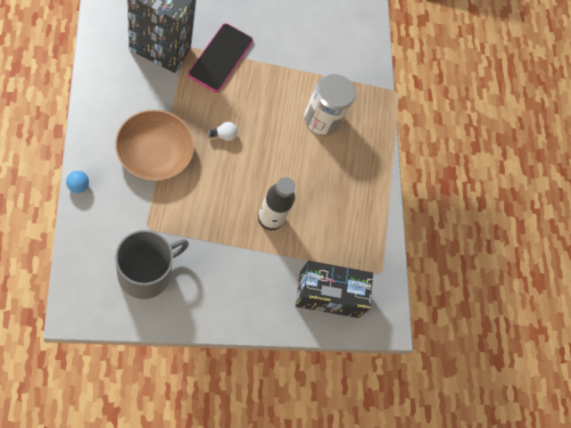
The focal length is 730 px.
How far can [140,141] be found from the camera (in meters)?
1.319

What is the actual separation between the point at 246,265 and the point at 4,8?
1.552 m

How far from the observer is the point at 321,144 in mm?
1389

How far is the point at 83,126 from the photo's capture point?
1.313 meters

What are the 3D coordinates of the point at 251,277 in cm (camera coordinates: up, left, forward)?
(-11.2, 6.0, 127.1)

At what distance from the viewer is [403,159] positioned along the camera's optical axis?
240.2 centimetres

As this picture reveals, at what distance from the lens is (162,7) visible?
1.233 m

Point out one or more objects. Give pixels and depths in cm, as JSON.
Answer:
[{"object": "box", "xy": [335, 289], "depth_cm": 121.5}, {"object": "can", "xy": [329, 103], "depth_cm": 129.5}, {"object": "bulb", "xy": [224, 132], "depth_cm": 132.7}, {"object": "ball", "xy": [78, 182], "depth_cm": 123.4}]

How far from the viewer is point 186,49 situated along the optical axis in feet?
4.512

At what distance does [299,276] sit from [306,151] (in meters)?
0.249

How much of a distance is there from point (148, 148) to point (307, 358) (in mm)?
1009

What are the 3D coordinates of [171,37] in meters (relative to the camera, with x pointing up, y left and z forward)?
(0.313, 0.202, 1.283)

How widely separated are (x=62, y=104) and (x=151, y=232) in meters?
1.239

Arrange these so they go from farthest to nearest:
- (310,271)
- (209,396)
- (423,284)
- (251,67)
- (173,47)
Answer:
(423,284)
(209,396)
(251,67)
(173,47)
(310,271)

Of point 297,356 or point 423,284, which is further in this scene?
point 423,284

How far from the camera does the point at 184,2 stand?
1245 mm

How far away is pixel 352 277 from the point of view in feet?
4.029

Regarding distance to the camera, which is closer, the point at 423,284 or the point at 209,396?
the point at 209,396
